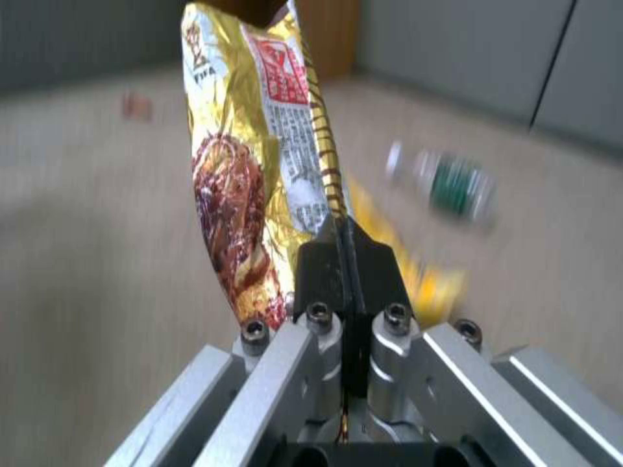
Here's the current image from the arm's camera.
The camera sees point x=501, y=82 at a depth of 94 centimeters.
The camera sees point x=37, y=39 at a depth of 73 centimeters.
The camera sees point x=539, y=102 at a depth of 89 centimeters.
